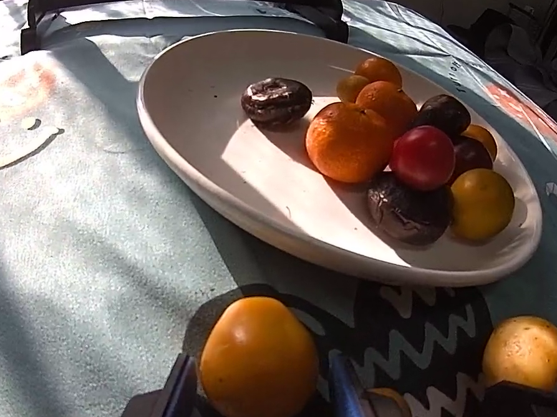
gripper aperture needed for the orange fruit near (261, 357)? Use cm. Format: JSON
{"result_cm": 3.8}

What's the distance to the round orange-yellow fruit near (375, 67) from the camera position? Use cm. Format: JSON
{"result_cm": 26.1}

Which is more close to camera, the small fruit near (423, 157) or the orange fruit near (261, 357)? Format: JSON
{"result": "orange fruit"}

